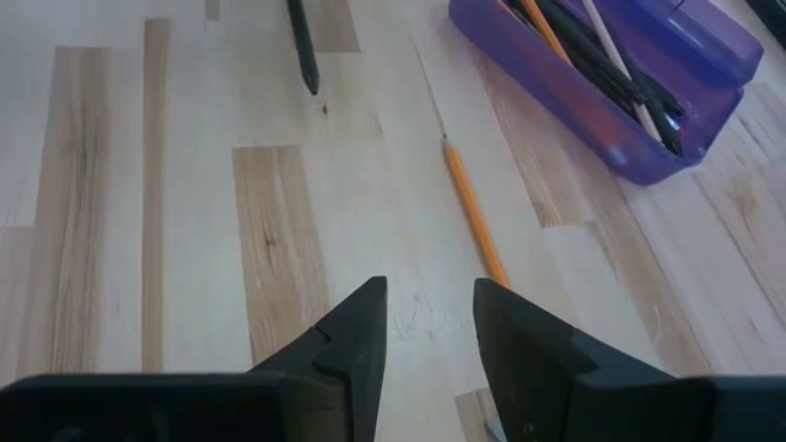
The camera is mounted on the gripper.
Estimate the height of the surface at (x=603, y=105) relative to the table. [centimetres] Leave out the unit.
3.6
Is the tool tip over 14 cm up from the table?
no
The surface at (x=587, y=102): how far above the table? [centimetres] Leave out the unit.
3.0
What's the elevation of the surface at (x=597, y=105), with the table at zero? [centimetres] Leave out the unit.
3.3
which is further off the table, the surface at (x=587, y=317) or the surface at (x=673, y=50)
surface at (x=673, y=50)
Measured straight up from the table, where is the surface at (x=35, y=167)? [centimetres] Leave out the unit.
0.0
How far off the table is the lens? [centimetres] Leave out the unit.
19.9
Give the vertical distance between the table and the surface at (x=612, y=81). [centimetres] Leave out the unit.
1.8
